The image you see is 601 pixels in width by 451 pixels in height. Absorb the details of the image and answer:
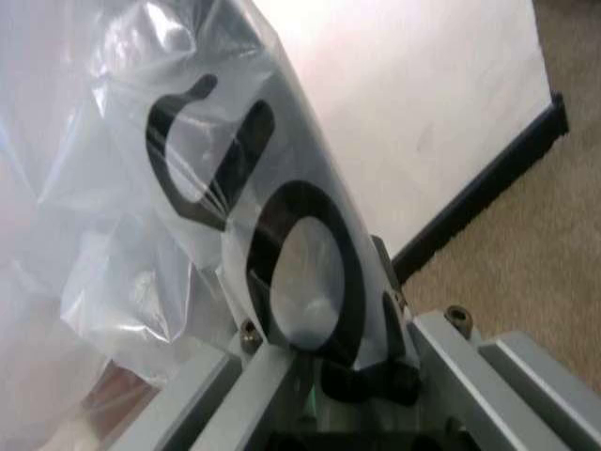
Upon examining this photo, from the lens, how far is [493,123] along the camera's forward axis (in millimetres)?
446

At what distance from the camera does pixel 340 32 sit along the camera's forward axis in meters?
0.358

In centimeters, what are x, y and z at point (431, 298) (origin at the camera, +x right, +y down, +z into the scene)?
(21.5, 8.6, 49.1)

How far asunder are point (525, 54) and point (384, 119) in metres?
0.205

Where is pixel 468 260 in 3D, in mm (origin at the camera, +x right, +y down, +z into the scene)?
(268, 40, 479)

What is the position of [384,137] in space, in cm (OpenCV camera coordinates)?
(12.0, -9.3, 42.2)

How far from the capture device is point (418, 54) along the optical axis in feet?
1.262

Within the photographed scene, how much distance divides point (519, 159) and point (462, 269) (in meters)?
0.155

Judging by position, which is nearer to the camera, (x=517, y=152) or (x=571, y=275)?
(x=571, y=275)

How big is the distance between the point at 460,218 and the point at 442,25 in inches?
9.15

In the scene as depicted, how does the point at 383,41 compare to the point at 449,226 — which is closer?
the point at 383,41

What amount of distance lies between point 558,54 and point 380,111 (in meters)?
0.387

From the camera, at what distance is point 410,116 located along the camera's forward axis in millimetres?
416

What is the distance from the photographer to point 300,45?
35.5cm

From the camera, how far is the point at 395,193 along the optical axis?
0.462 metres

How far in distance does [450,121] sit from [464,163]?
0.207 ft

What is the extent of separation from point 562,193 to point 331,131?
0.337 m

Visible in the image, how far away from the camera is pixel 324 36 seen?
0.356m

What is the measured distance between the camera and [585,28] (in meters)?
0.522

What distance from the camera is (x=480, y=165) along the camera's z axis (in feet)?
1.548

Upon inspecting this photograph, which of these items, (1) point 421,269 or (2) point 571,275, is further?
(1) point 421,269
